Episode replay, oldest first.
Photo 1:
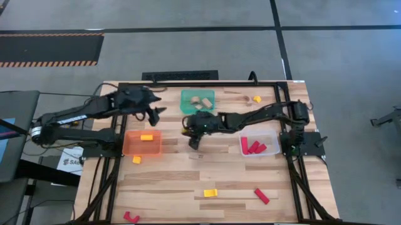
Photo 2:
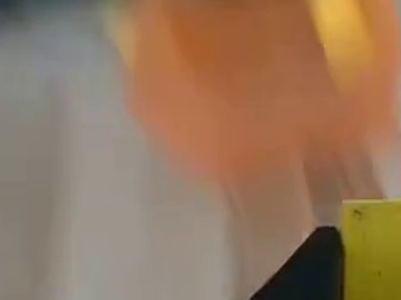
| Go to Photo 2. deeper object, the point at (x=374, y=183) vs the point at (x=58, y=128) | point at (x=58, y=128) |
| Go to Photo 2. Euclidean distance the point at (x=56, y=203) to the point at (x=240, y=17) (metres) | 0.157 |
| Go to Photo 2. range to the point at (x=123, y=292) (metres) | 0.273 |
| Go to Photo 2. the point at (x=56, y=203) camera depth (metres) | 0.323 |
